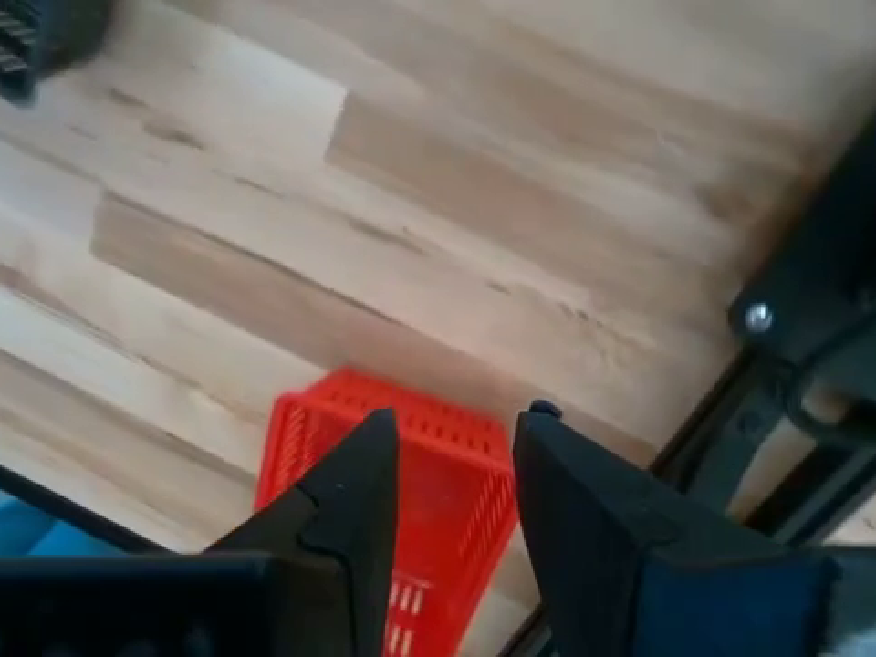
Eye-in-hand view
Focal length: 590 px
What is the two-direction offset between the gripper axis and the black basket located at <10, 39>? Measure in millimeters. Return JSON. Positive means left and down. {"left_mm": 170, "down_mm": -83}
Tell me whether the jaws would still fall short of the black basket located at <10, 39> once pushed 80 mm along their axis. Return JSON. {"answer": true}
Please report the distance between the lens and the red basket located at <458, 511>. Measure in millimeters. Return JSON. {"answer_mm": 325}
For alignment with the red basket located at <458, 511>, how much vertical motion in the tool frame does the gripper need? Measure in millimeters. Return JSON. Count down as positive. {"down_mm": 152}
